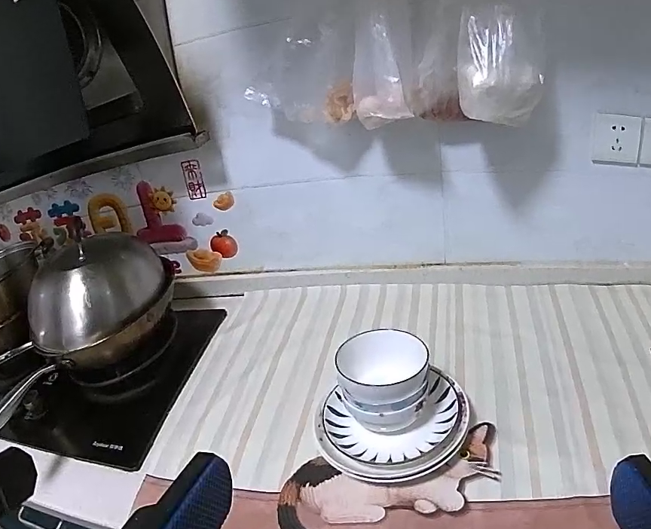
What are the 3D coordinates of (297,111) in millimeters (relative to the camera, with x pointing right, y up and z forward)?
(-51, 246, 723)

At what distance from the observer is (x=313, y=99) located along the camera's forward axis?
0.707 metres

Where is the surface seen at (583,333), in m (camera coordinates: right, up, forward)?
(0.436, -0.112, 0.700)

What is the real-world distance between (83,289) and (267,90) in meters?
0.437

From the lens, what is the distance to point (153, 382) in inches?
31.47

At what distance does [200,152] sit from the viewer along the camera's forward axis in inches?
34.95

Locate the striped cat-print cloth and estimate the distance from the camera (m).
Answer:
[574, 371], 0.631 m

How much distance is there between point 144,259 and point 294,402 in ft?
1.225

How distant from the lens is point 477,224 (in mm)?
834

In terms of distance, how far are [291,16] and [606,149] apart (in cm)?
59.1

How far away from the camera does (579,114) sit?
0.678 metres

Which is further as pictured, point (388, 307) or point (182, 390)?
point (388, 307)

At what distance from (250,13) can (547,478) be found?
2.791ft

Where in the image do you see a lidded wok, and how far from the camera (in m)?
(103, 303), 0.715 m

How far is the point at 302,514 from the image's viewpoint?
1.709ft

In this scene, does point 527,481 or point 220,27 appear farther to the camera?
point 220,27

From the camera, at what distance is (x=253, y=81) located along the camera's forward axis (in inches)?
28.48

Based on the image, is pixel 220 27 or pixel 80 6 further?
pixel 220 27

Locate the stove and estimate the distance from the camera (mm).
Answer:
[122, 416], 739 mm

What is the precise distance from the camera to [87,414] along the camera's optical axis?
30.02 inches
